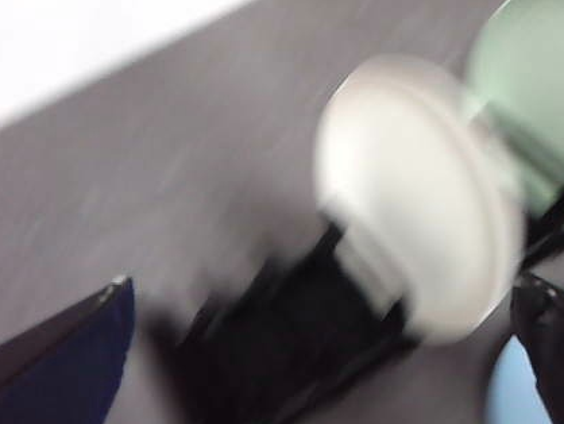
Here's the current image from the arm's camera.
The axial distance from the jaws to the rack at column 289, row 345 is 28.0 centimeters.
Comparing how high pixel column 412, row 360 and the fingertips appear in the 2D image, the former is lower.
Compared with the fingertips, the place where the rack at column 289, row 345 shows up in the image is lower.
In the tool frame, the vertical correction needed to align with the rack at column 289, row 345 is 21.9 centimeters down.
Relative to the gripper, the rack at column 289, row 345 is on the left.
